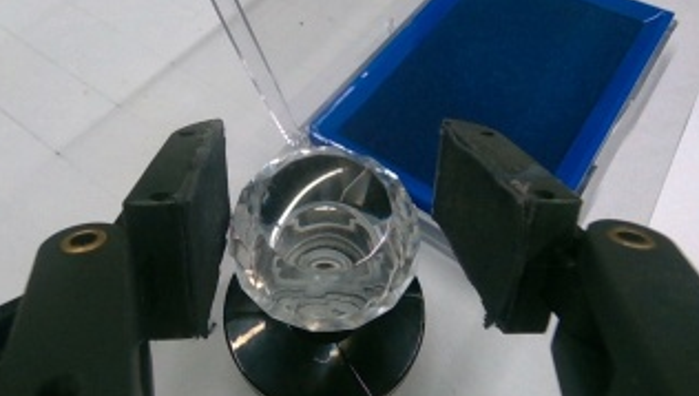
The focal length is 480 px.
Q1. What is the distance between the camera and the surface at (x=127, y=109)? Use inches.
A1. approx. 7.3 inches

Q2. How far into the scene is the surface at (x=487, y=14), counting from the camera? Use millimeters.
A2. approx. 198 millimeters

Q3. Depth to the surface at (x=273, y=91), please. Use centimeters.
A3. approx. 19.2 centimeters

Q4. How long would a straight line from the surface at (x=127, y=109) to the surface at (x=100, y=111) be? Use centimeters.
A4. approx. 1.1 centimeters

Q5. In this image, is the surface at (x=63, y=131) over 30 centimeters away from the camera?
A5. no

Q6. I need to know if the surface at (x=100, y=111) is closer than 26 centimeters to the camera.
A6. yes

